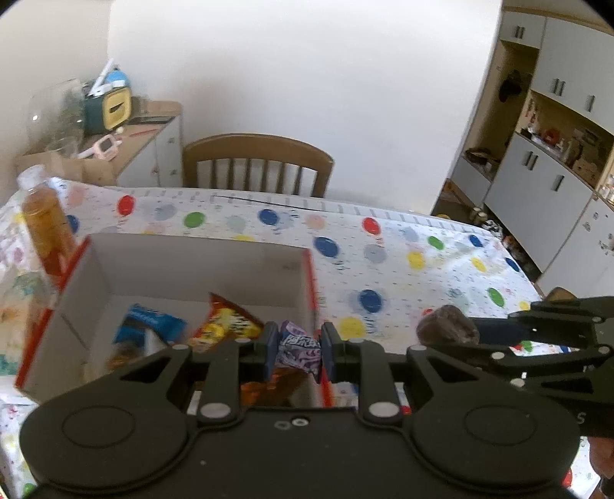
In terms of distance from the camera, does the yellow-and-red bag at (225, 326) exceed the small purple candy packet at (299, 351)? yep
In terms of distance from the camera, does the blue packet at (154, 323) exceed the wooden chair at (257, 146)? nope
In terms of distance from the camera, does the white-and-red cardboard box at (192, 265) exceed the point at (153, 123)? nope
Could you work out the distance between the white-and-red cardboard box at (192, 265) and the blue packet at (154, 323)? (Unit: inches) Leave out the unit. 3.2
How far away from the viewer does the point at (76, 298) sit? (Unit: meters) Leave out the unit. 0.247
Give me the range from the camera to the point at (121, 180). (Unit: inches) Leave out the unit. 22.2
